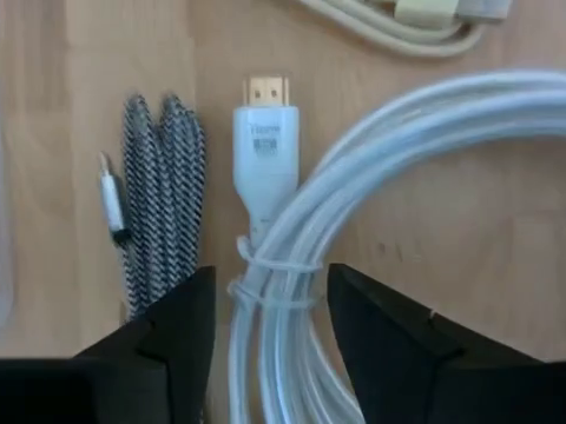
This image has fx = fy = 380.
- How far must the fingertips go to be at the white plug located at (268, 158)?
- 1.4in
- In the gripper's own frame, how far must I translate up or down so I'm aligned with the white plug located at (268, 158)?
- 1.2in up
